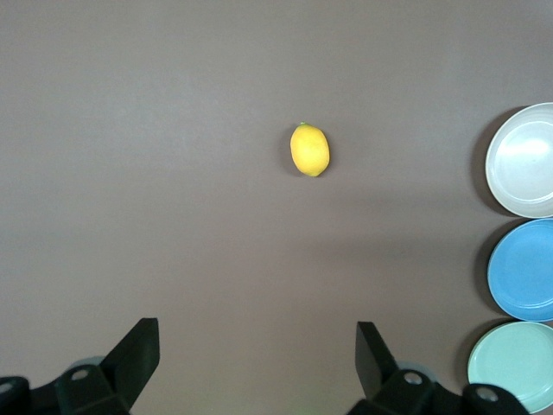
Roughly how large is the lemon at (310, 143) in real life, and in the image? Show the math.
Physical span ≈ 8.5 cm
Edge pixels: (310, 124), (310, 175)
Span in the image = 175 - 124 = 51 px
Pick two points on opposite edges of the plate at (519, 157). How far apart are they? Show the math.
Physical span ≈ 18.0 cm
Edge pixels: (519, 111), (519, 214)
Span in the image = 214 - 111 = 103 px
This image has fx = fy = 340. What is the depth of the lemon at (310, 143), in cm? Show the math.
Distance = focal length * physical span / span in the image = 340 * 8.5 / 51 = 56.7 cm
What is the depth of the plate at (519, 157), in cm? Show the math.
Distance = focal length * physical span / span in the image = 340 * 18.0 / 103 = 59.4 cm
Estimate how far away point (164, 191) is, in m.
0.619
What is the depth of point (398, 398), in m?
0.095
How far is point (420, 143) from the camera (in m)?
0.599
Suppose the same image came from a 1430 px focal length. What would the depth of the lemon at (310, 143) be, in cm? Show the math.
Distance = focal length * physical span / span in the image = 1430 * 8.5 / 51 = 238.3 cm
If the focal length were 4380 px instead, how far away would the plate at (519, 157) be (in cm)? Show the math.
Distance = focal length * physical span / span in the image = 4380 * 18.0 / 103 = 765.4 cm
